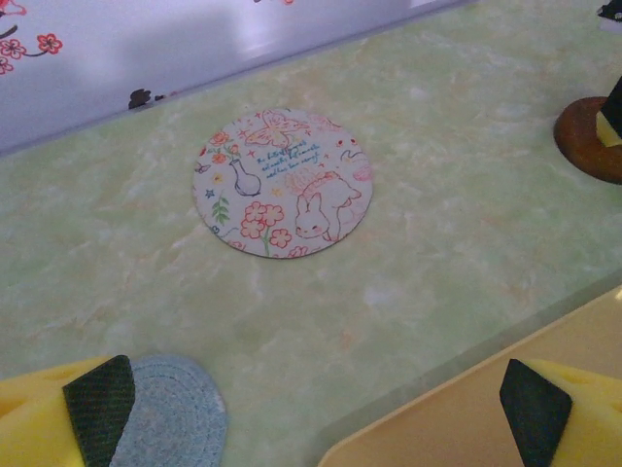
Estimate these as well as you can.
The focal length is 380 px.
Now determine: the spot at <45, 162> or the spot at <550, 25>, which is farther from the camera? The spot at <550, 25>
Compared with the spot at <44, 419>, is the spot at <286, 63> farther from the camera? Yes
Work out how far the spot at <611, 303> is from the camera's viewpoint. 29.8 cm
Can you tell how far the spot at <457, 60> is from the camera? 45.4 cm
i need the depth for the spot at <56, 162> 39.6 cm
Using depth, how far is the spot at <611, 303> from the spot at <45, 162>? 54.1 cm
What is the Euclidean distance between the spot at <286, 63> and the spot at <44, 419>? 46.1 cm
